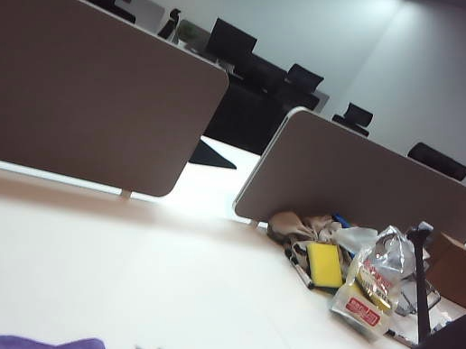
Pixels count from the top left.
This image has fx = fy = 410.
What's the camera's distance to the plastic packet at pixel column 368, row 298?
Approximately 879 mm.

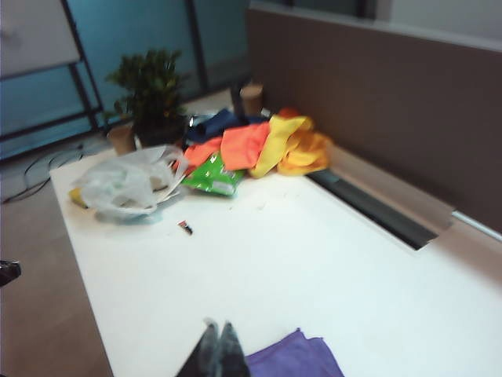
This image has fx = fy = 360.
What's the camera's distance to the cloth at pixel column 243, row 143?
Approximately 947 mm.

